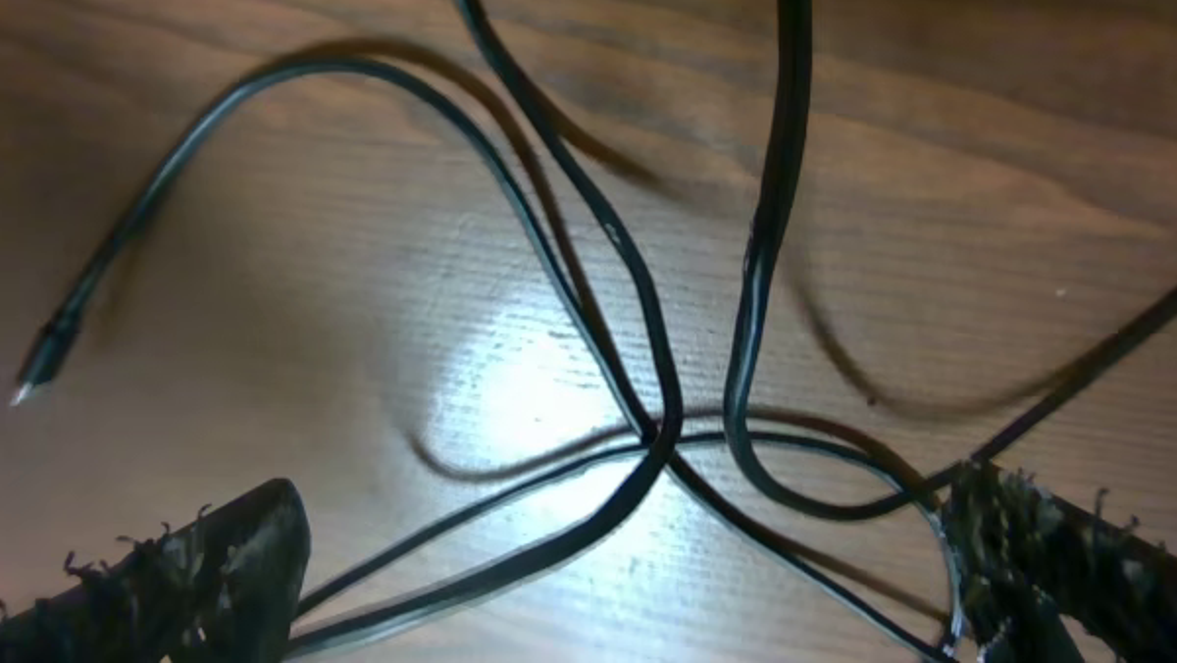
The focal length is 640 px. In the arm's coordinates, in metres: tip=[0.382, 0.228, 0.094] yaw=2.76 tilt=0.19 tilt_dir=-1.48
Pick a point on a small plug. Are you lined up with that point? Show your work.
Small plug: pixel (59, 332)
Spot straight below the gripper: (640, 334)
Offset right in the picture ≈ -0.195 m
Offset up in the picture ≈ -0.006 m
Picture right, in the arm's axes = (cos(yaw), sin(yaw)) = (cos(2.76), sin(2.76)) = (-0.928, 0.372)
Picture up, in the arm's axes = (-sin(yaw), cos(yaw)) = (-0.372, -0.928)
Move = offset right * picture right + offset up * picture up = -0.195 * (-0.928, 0.372) + (-0.006) * (-0.372, -0.928) = (0.183, -0.067) m
Target = tip + move = (0.382, 0.228) + (0.183, -0.067) = (0.565, 0.161) m
Length of the move = sqrt(0.183^2 + (-0.067)^2) = 0.195 m
Lined up (within 0.02 m)? 0.195 >= 0.02, so no
